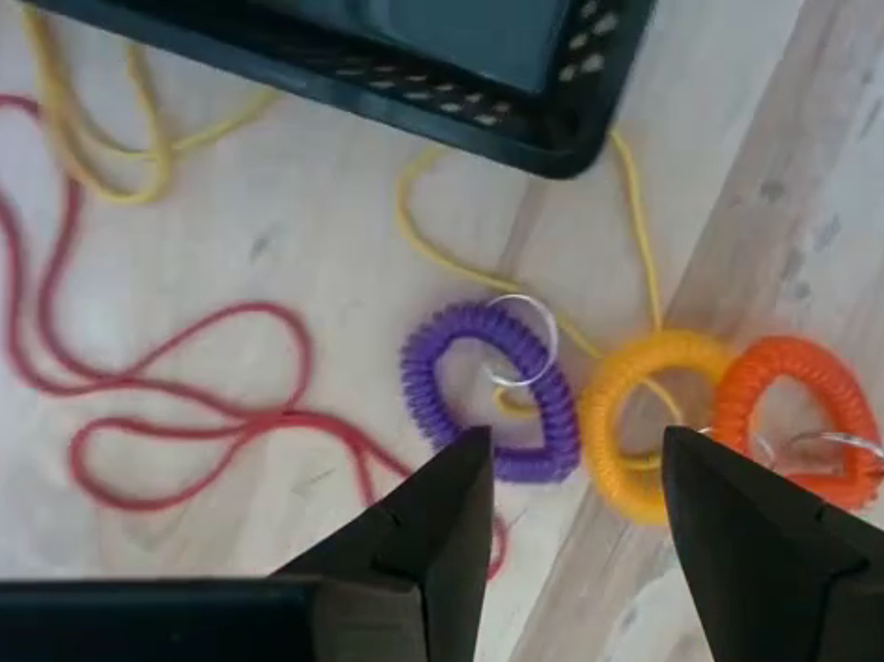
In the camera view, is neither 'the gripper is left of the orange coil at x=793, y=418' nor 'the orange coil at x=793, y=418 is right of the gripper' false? Yes.
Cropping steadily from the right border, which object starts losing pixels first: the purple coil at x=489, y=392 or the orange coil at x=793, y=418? The orange coil.
